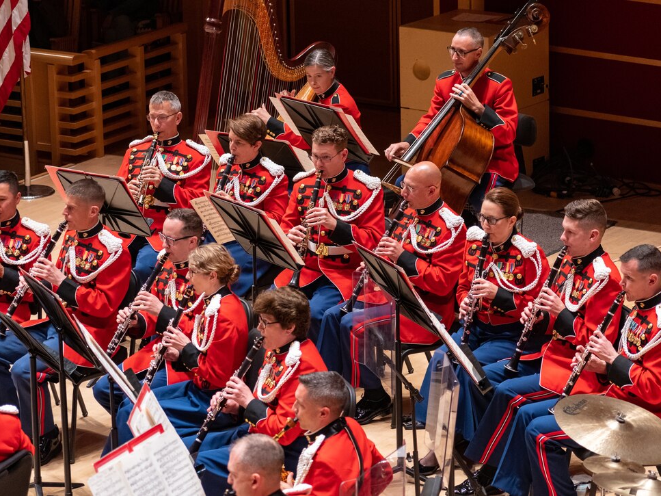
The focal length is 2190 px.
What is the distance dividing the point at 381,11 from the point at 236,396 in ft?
49.1

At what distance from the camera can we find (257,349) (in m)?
10.0

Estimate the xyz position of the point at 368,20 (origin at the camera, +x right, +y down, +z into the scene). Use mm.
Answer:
(422, -2554, 24608)

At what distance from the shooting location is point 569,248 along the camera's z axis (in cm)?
1053

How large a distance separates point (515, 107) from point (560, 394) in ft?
13.3

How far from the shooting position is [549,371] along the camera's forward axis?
34.5ft

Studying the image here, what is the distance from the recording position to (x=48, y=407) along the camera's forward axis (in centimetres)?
1182

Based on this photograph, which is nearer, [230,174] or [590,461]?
[590,461]

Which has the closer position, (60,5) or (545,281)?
(545,281)

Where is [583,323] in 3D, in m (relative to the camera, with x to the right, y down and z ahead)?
(1.20, 0.36, 10.42)

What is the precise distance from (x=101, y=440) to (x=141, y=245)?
236 cm

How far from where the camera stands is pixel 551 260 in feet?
52.2

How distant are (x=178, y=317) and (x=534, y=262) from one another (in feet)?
6.01

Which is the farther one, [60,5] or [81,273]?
[60,5]

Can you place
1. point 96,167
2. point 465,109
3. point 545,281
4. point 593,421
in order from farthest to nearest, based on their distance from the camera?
point 96,167 → point 465,109 → point 545,281 → point 593,421

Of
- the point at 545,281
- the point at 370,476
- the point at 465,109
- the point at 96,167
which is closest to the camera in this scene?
the point at 370,476

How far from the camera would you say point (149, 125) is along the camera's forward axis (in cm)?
2344

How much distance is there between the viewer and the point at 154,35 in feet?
74.5

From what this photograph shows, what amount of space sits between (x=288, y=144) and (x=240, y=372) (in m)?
4.52

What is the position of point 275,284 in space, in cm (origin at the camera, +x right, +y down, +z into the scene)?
(-32, 22, 1284)

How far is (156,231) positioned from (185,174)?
16.4 inches

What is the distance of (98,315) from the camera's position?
38.6 feet

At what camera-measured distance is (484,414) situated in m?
10.8
